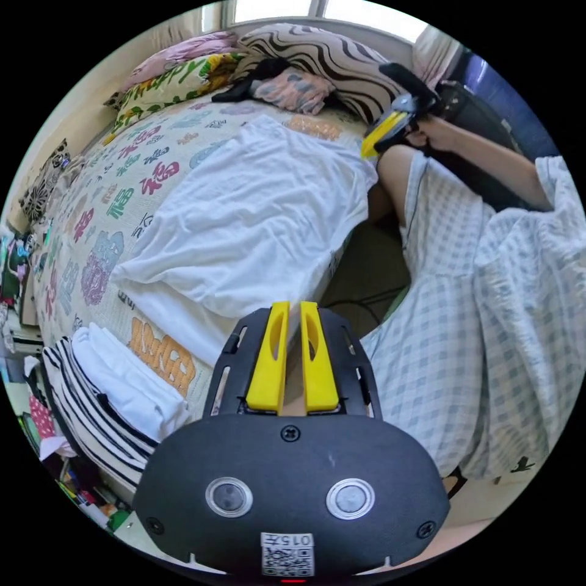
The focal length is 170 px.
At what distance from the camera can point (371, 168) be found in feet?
1.142

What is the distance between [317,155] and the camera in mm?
306

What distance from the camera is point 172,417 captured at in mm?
167

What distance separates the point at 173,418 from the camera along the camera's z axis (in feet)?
0.553

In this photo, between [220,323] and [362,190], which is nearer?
[220,323]

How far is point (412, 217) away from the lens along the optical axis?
293mm

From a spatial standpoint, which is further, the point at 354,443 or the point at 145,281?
the point at 145,281

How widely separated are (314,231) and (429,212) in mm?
236

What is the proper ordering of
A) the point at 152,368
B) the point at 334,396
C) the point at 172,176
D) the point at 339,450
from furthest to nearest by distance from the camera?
1. the point at 172,176
2. the point at 152,368
3. the point at 334,396
4. the point at 339,450

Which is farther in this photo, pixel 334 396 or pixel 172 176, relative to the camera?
pixel 172 176

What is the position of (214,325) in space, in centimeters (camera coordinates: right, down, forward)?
(-12.7, 4.0, 24.5)

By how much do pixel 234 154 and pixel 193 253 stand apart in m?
0.270

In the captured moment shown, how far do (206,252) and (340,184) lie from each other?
30.2 cm

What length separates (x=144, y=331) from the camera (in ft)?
0.757

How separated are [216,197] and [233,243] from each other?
0.114m

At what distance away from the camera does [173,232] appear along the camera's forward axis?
0.263 metres

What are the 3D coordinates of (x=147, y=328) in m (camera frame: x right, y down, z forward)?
(-0.264, 0.052, 0.232)

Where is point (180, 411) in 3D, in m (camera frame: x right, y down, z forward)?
(-0.171, 0.166, 0.184)

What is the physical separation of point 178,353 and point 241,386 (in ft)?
0.799

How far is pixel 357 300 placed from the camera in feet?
2.685

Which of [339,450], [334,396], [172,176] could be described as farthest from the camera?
[172,176]

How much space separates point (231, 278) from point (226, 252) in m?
0.047

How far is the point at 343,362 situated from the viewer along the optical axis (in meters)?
0.077
